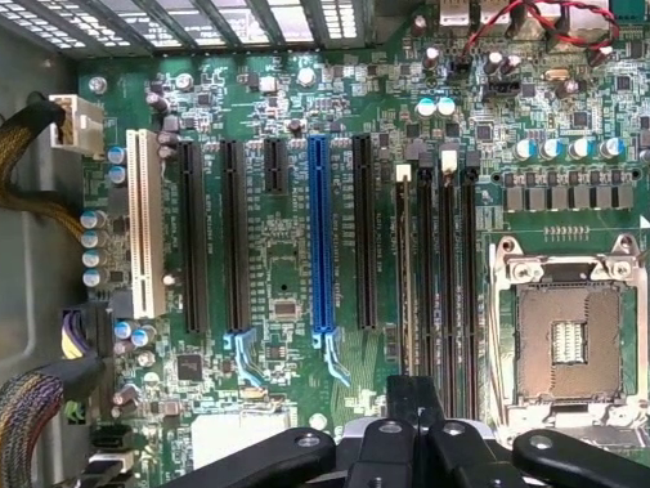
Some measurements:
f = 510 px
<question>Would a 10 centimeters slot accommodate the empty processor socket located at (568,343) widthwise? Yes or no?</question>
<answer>Yes</answer>
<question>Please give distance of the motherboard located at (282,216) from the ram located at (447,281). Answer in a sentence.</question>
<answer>The estimated distance from the ram located at (447,281) to the motherboard located at (282,216) is 8.4 centimeters.</answer>
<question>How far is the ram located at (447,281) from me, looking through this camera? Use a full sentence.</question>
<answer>The distance from the camera to the ram located at (447,281) comes out to 23.8 centimeters.</answer>
